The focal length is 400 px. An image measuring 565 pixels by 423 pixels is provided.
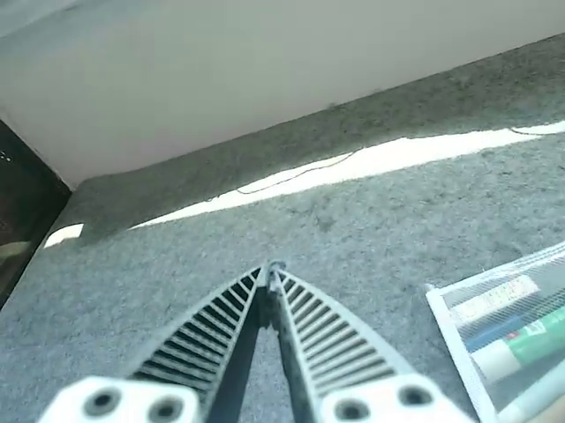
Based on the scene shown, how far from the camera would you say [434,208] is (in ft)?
1.221

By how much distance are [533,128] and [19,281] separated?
0.651 m

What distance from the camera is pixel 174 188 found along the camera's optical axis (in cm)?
56.5

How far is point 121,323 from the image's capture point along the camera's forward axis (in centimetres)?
42.2

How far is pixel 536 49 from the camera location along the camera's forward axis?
1.551 feet

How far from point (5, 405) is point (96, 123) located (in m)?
0.376

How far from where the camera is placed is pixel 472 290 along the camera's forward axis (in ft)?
0.982

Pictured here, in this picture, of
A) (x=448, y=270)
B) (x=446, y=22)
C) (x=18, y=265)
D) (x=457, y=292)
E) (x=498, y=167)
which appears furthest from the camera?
(x=18, y=265)

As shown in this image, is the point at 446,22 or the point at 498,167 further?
the point at 446,22

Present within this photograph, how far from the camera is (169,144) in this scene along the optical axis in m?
0.611

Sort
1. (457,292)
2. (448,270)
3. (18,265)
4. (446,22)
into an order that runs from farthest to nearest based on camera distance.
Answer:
(18,265)
(446,22)
(448,270)
(457,292)

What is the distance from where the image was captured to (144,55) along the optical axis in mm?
514

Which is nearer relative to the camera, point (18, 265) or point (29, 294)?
point (29, 294)

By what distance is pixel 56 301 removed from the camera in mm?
487

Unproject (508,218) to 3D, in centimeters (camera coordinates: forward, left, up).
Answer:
(33.6, -18.9, -0.8)

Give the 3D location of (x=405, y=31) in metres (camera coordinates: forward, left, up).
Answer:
(0.483, -0.148, 0.215)

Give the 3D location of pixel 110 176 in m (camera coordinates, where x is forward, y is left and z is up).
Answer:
(0.657, 0.282, 0.054)

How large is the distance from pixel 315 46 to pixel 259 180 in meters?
0.181

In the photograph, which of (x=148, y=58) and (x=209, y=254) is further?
(x=148, y=58)

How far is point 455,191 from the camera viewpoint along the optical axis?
0.376 metres

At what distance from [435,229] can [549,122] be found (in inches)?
6.49

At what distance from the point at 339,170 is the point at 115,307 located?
29.4 cm

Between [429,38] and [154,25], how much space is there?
335 millimetres
